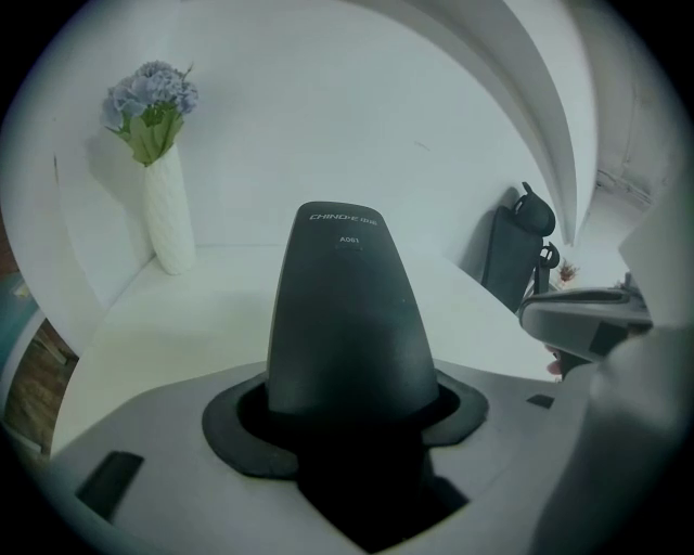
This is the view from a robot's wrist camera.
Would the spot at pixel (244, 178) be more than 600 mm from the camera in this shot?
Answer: No
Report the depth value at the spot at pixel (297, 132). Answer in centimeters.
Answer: It's about 23.0 cm away.
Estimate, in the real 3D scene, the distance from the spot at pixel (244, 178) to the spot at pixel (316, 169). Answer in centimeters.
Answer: roughly 13.6 cm
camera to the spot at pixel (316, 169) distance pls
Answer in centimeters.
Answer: I'd estimate 28.1 cm.
